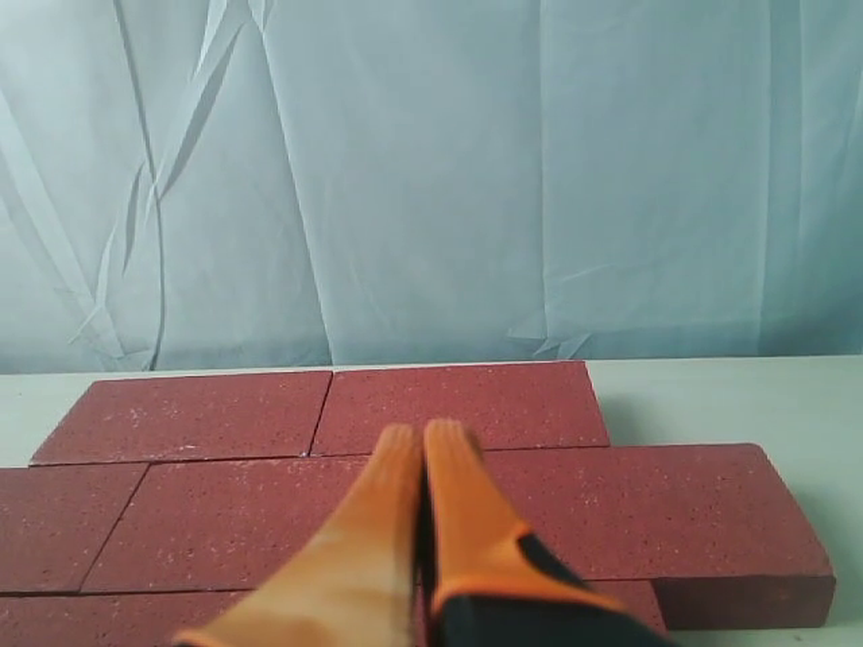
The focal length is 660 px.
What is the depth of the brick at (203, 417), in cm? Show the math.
Actual size ≈ 23.6 cm
Endpoints: (59, 423), (318, 413)
Size in pixels = √((318 - 59)² + (423 - 413)²) = 259 px
Distance from the camera = focal length · actual size / size in pixels = 660 · 23.6 / 259 = 60.1 cm
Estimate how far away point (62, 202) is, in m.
0.698
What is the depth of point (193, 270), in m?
0.724
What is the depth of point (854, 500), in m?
0.512
